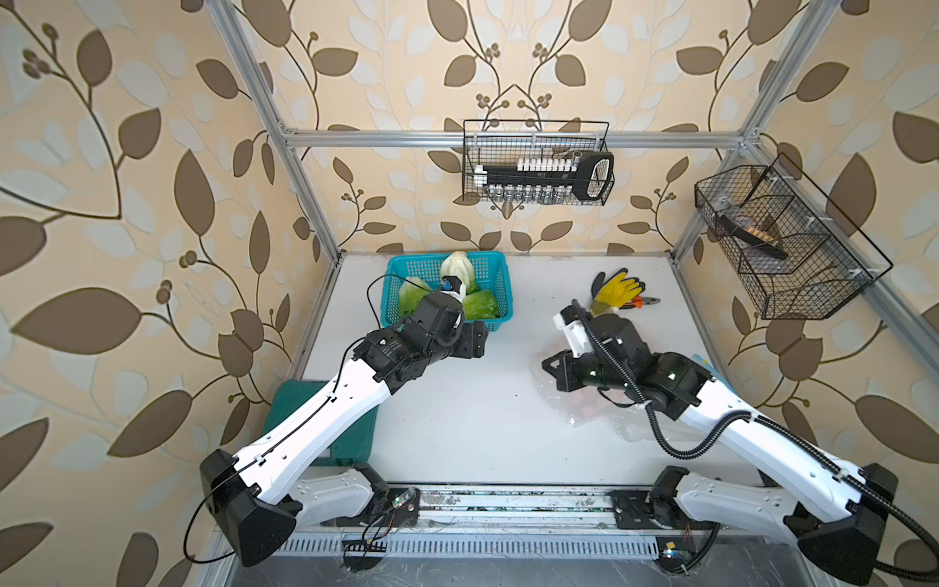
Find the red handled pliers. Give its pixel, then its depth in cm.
(637, 302), 107.8 cm
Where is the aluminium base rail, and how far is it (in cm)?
(514, 524), 74.7 cm
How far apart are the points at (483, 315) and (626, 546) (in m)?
0.58
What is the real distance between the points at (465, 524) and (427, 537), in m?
0.08
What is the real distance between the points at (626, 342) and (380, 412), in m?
0.64
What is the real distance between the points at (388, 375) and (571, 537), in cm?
54.7
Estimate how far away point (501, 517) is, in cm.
74.7
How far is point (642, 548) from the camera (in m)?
0.71
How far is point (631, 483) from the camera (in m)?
0.79
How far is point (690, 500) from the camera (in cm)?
60.6
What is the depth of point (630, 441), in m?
0.84
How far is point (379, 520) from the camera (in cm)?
72.8
